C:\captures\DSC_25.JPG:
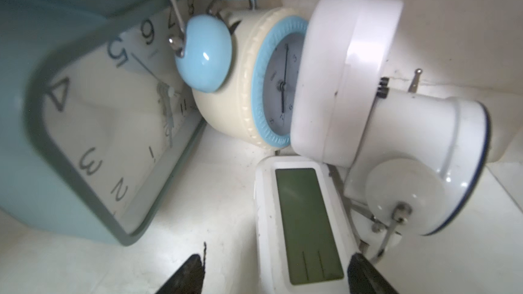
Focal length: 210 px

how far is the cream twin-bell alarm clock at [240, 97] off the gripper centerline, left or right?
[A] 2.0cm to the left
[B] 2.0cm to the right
[A] 2.0cm to the left
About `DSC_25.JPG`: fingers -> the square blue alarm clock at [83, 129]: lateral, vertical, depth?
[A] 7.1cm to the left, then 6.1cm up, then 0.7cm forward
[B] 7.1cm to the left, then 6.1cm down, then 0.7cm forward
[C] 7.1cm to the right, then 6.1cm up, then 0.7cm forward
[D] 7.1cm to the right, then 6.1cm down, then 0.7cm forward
[A] 7.1cm to the left, then 6.1cm up, then 0.7cm forward
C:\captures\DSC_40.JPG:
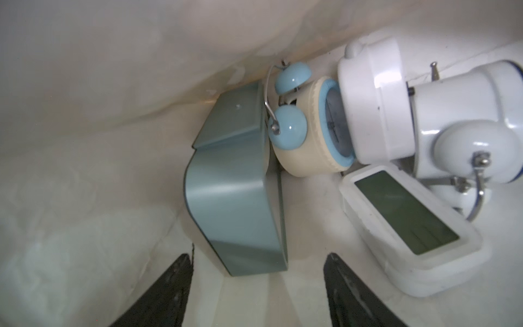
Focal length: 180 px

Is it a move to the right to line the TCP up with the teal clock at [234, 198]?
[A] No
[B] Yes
[A] No
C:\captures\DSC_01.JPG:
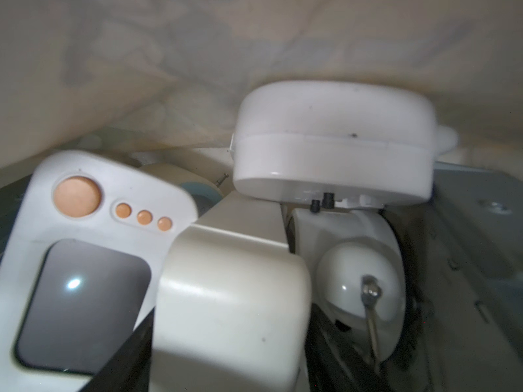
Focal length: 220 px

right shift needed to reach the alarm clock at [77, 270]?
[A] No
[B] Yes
[A] No
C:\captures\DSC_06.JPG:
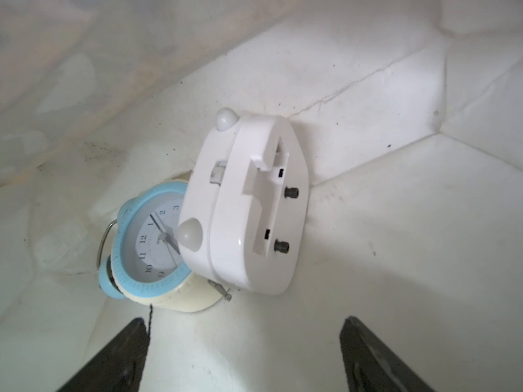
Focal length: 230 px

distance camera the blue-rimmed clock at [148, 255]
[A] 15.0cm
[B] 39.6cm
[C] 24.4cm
[A] 15.0cm
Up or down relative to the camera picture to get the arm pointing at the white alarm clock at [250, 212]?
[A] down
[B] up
[B] up
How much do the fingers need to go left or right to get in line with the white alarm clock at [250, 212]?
0.2cm to the right
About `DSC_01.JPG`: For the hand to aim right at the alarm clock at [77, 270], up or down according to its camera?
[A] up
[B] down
[A] up
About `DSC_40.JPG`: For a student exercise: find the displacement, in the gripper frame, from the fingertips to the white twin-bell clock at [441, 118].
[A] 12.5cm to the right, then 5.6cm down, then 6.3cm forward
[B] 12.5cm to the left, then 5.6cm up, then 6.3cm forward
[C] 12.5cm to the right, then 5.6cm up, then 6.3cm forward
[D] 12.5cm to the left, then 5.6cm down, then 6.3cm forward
[C] 12.5cm to the right, then 5.6cm up, then 6.3cm forward
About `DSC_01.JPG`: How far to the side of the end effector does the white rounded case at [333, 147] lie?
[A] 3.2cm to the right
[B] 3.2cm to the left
[A] 3.2cm to the right
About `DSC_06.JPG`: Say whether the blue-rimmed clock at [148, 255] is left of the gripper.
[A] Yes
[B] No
[A] Yes
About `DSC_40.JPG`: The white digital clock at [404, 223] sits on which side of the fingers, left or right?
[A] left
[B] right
[B] right
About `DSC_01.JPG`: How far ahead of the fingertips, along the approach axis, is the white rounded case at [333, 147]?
1.0cm
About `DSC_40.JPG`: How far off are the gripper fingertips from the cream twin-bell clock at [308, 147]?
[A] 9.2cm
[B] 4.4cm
[A] 9.2cm
